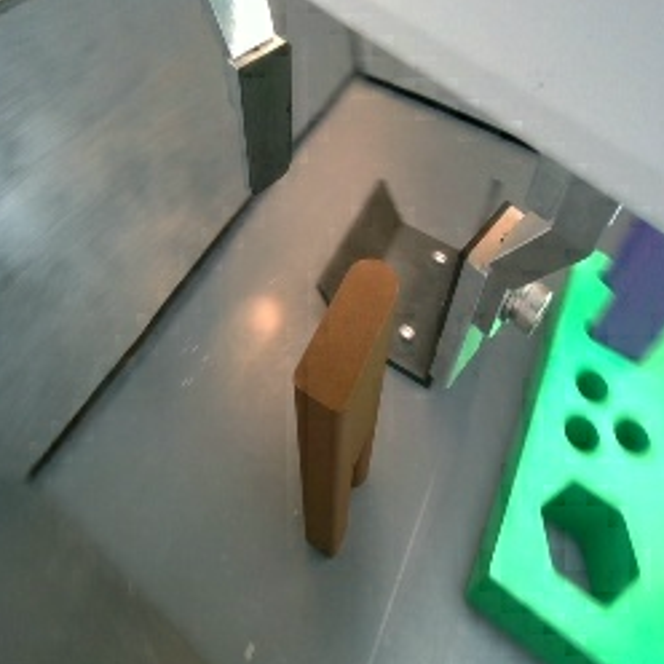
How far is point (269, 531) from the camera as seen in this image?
0.945 feet

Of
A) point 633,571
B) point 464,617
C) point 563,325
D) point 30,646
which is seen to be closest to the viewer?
point 30,646

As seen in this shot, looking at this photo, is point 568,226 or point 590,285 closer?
point 568,226

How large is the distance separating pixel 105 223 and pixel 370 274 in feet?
0.84

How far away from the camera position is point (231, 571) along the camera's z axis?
10.82 inches

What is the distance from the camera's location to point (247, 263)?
403 mm

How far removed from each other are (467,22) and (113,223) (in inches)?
13.48

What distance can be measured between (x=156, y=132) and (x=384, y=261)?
0.23 meters

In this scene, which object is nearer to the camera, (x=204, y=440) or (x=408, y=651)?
(x=408, y=651)

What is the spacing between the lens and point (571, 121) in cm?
6.6

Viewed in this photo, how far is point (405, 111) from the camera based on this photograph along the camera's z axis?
525mm

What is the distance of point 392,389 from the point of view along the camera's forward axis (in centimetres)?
34.1

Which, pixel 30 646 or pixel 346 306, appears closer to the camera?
pixel 346 306

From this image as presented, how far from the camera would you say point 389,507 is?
0.30m

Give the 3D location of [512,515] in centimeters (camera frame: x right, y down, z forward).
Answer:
(10.5, 8.0, 24.5)

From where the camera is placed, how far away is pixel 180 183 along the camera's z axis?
0.39m

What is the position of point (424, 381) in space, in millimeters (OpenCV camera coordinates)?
(74, 30, 338)

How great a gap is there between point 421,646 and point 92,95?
40.0cm

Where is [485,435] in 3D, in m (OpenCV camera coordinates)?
(0.118, 0.060, 0.324)

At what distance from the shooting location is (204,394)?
0.34 meters

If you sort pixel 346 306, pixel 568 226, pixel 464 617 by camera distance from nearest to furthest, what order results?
pixel 568 226
pixel 346 306
pixel 464 617

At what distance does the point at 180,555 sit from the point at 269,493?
66 mm

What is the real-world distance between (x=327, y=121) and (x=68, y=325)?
33.7cm
